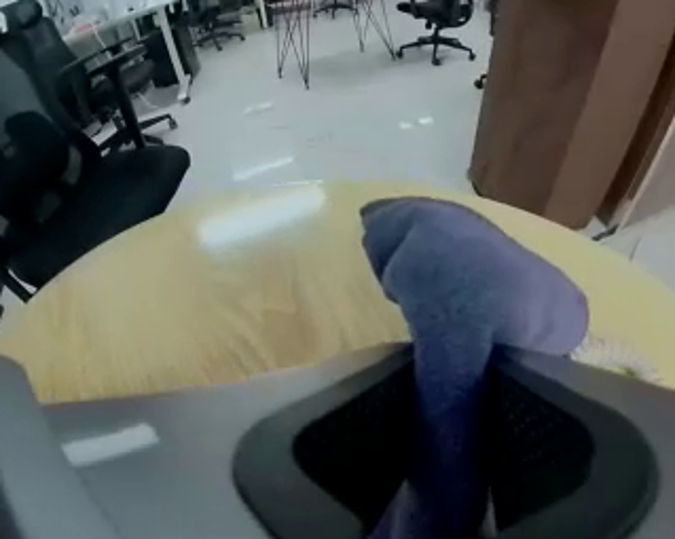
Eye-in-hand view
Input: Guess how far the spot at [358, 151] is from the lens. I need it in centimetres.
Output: 154.1 centimetres
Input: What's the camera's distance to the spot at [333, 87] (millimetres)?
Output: 2039 millimetres
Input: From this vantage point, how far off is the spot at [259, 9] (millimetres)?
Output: 3464 millimetres
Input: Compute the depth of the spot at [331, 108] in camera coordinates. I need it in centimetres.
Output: 185.5 centimetres
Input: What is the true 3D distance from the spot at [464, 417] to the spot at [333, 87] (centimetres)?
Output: 234.1 centimetres
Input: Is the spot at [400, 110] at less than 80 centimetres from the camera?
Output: no
